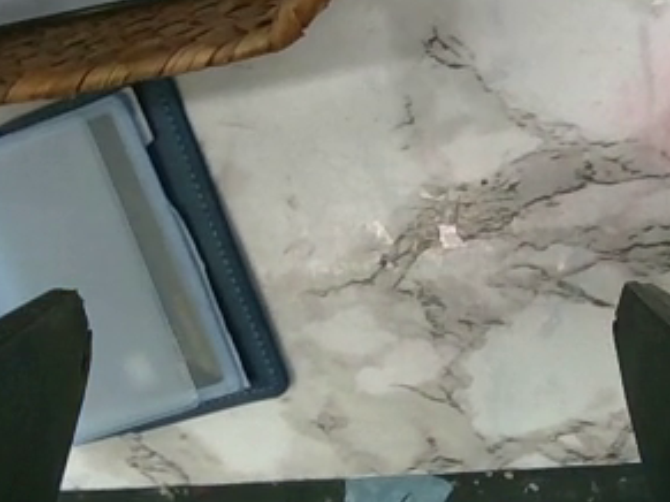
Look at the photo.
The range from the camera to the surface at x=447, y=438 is 26.9 centimetres.
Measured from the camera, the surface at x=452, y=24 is 23.1 centimetres away.
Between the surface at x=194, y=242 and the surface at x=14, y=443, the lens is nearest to the surface at x=14, y=443.
